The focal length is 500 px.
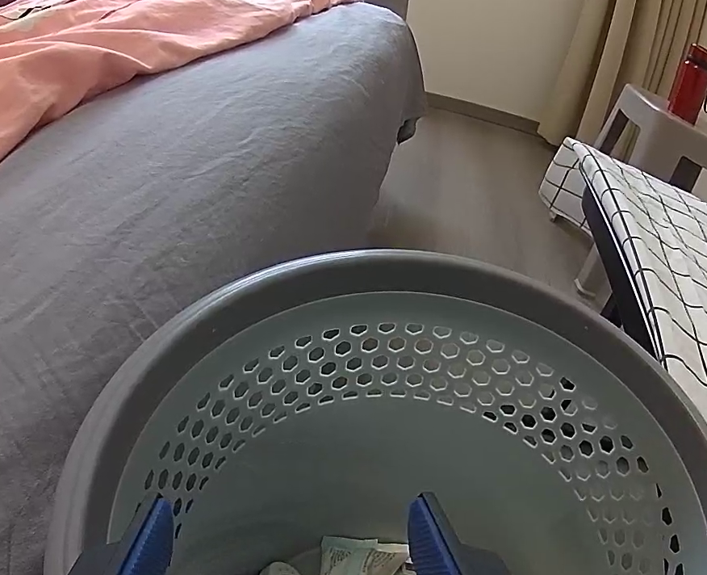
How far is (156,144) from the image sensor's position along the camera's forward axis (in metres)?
0.277

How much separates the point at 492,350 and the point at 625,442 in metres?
0.085

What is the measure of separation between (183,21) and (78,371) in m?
0.412

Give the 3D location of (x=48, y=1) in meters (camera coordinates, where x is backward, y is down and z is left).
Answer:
(-0.648, -0.542, 0.494)

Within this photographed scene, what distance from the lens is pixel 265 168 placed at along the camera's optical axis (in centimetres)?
31.3

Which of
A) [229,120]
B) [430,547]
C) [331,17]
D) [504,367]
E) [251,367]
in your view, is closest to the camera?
[430,547]

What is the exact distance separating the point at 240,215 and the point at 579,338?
191 millimetres

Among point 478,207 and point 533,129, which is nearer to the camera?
point 478,207

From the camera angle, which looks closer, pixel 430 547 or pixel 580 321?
pixel 430 547

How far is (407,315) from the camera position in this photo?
0.818ft

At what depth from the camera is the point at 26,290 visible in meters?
0.173

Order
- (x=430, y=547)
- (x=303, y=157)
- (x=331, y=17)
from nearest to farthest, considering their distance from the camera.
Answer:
(x=430, y=547) → (x=303, y=157) → (x=331, y=17)

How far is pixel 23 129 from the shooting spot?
247 millimetres

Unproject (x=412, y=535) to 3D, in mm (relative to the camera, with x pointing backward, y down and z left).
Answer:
(-107, 58, -15)

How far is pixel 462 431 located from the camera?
282mm

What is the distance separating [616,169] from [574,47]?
1.445m

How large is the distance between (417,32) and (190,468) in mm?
1944

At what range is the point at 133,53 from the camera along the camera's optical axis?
346mm

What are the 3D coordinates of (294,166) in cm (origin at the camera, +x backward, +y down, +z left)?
(-34.5, -8.6, 3.9)

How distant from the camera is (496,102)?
6.135ft

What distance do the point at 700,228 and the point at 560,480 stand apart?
355mm

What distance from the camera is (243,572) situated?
281 mm
